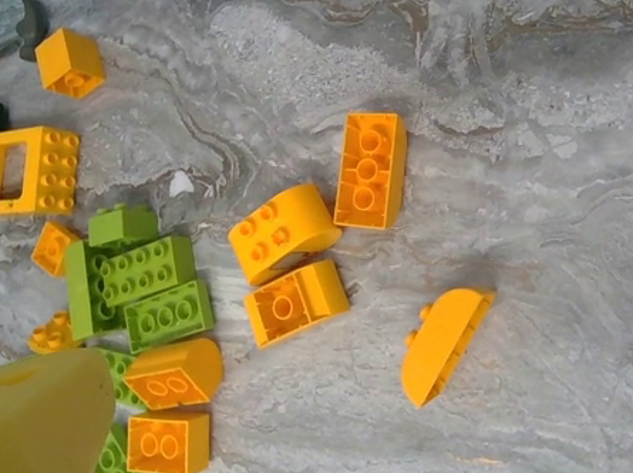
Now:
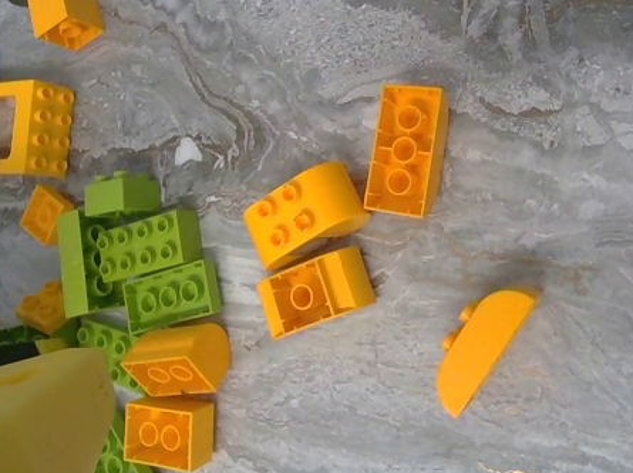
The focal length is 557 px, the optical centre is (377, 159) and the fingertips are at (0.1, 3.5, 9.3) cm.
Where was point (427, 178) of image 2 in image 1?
[387, 193]
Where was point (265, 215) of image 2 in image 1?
[246, 233]
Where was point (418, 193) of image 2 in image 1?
[380, 208]
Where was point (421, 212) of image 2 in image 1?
[383, 224]
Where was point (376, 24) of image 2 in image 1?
[342, 61]
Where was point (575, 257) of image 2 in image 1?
[523, 258]
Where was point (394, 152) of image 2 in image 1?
[359, 172]
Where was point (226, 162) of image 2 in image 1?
[215, 191]
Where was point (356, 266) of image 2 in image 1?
[330, 277]
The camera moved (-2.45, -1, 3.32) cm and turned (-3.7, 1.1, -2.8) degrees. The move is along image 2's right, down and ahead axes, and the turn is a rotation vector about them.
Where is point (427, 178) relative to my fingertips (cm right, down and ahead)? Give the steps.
Match in image 1: (387, 193)
Lens distortion: small
Corrected for the turn = (387, 193) rotated by (3.7, -1.1, 2.8) degrees = (376, 157)
Shift in x = 376 - 427 = -51 px
Pixels from centre = 376 - 377 = -1 px
Depth = (focal length * move right - pixels from centre * move ahead) / shift = (557 * (-2.45) - (-1) * 3.32) / (-51) = (-1364.65 - (-3.32)) / (-51) = -1361.33 / (-51) = 26.7 cm
Right of the camera = (x - centre x) * depth / focal length = (427 - 377) * 26.7 / 557 = 2.4 cm
Down from the camera = (y - centre y) * depth / focal length = (178 - 159) * 26.7 / 557 = 0.9 cm
From the fingertips = (right, down, depth) - fingertips = (2.4, 0.9, 26.7) - (0.1, 3.5, 9.3) = (2.3, -2.6, 17.4) cm
Would the fingertips close on that exact spot? no
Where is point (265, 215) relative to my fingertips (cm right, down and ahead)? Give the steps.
Match in image 1: (246, 233)
Lens distortion: small
Corrected for the turn = (246, 233) rotated by (3.7, -1.1, 2.8) degrees = (233, 190)
Shift in x = 233 - 265 = -32 px
Pixels from centre = 233 - 377 = -144 px
Depth = (focal length * move right - pixels from centre * move ahead) / shift = (557 * (-2.45) - (-144) * 3.32) / (-32) = (-1364.65 - (-478.08)) / (-32) = -886.57 / (-32) = 27.7 cm
Right of the camera = (x - centre x) * depth / focal length = (265 - 377) * 27.7 / 557 = -5.6 cm
Down from the camera = (y - centre y) * depth / focal length = (215 - 159) * 27.7 / 557 = 2.8 cm
From the fingertips = (right, down, depth) - fingertips = (-5.6, 2.8, 27.7) - (0.1, 3.5, 9.3) = (-5.7, -0.7, 18.4) cm
Would the fingertips close on that exact spot? no
